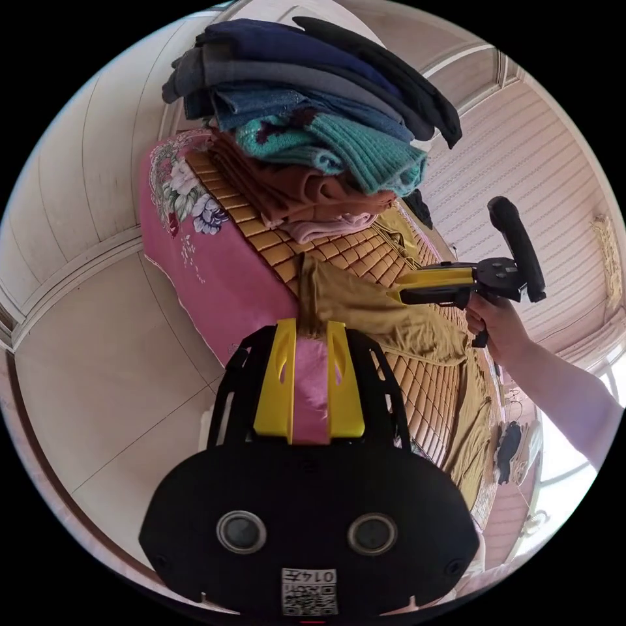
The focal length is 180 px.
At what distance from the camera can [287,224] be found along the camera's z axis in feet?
0.758
